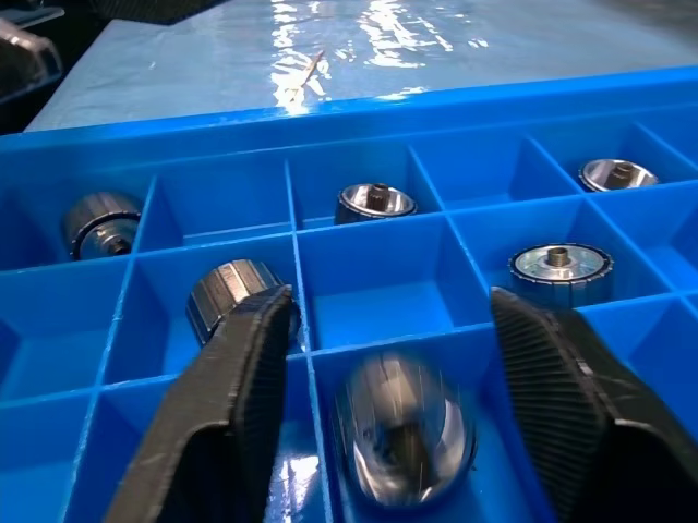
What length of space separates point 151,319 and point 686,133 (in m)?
0.254

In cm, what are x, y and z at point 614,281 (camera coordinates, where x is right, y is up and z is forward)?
(9.5, -0.7, 14.8)

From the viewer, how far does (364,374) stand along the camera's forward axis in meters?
0.115

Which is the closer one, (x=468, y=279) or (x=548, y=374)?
(x=548, y=374)

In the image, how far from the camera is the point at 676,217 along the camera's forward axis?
17.4 cm

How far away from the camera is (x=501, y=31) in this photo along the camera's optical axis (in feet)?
1.368

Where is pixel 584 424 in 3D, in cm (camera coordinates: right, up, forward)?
(3.6, -2.5, 6.4)

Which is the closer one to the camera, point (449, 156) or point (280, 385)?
point (280, 385)

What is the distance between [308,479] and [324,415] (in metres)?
0.018

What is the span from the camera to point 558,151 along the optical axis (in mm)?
200

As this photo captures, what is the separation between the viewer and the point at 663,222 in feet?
0.574

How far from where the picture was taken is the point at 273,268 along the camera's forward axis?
0.501ft

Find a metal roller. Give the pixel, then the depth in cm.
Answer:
(405, 441), 10.5 cm

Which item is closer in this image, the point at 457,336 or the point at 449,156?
the point at 457,336

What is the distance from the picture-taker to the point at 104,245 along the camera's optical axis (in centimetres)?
16.2

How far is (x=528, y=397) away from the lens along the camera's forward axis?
8.1 cm

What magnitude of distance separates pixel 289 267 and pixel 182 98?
236mm

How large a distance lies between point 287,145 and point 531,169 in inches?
4.30
